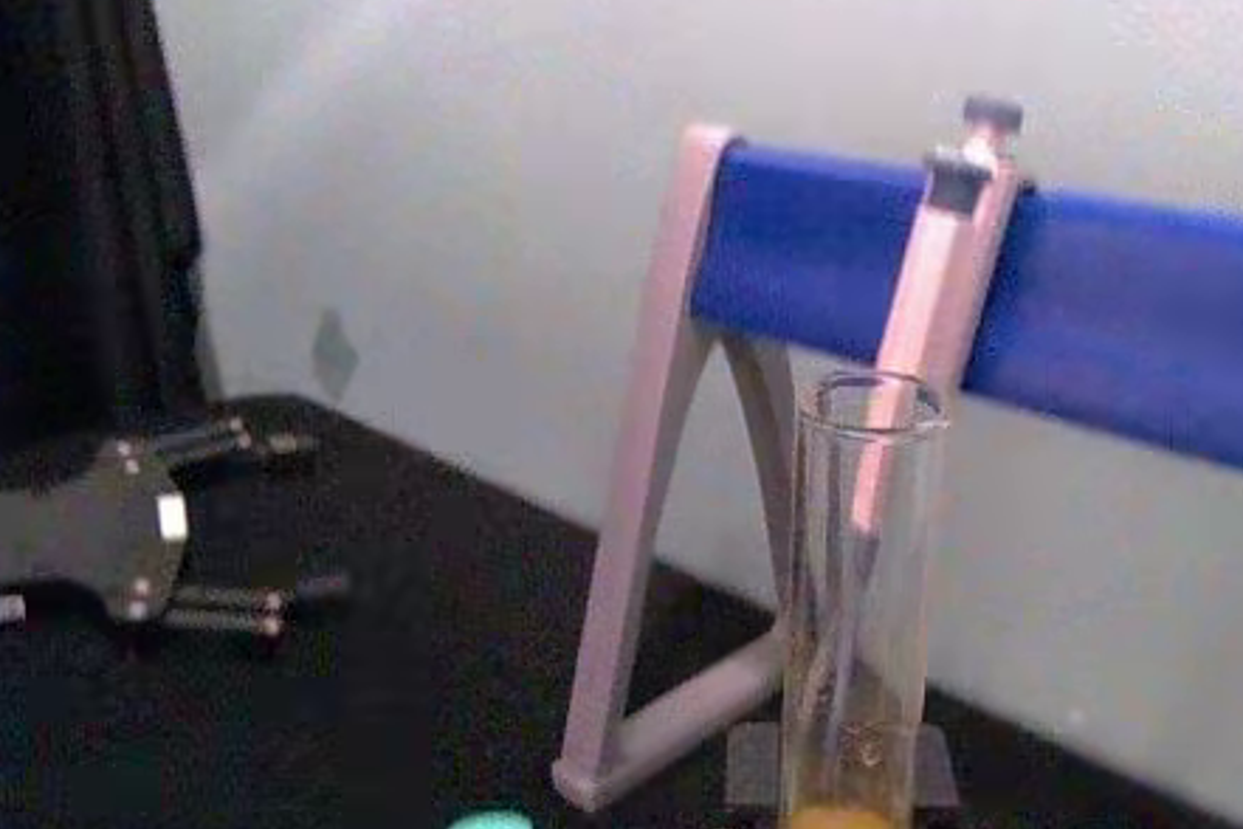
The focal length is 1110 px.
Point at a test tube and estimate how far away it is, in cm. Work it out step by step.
Location: (852, 455)
Endpoints: (788, 672), (923, 682)
Size in pixels = sqrt((923 - 788)^2 + (682 - 672)^2) = 135 px
Real size: about 1.5 cm
Distance from the camera = focal length * real size / size in pixels = 1110 * 1.5 / 135 = 12.3 cm
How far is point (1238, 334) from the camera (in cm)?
30.1
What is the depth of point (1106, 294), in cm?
32.4
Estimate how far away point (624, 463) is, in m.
0.437
